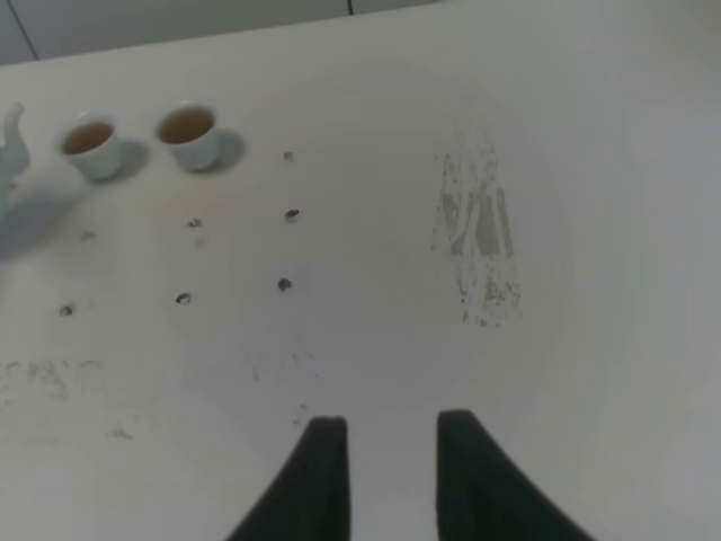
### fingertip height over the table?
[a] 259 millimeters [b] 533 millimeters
a

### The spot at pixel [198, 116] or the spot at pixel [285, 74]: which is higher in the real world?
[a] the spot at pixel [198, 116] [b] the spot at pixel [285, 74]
a

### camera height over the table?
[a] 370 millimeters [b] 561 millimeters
a

